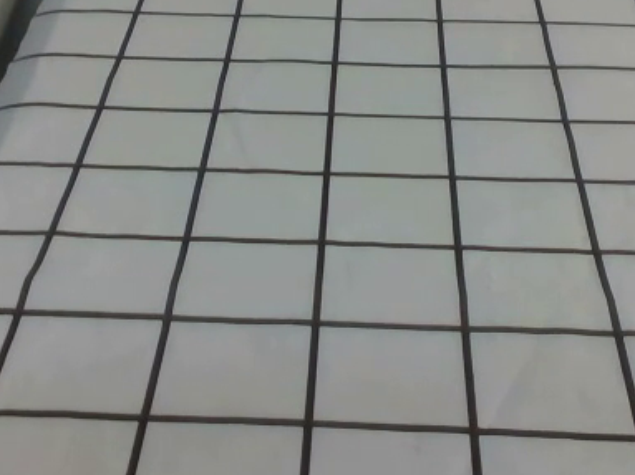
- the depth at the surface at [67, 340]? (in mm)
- 337 mm
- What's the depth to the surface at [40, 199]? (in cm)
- 39.1 cm
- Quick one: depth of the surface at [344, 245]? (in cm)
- 36.9 cm
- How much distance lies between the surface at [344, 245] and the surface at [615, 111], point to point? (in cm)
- 14.4 cm
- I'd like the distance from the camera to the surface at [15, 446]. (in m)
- 0.306 m
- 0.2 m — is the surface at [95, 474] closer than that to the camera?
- No
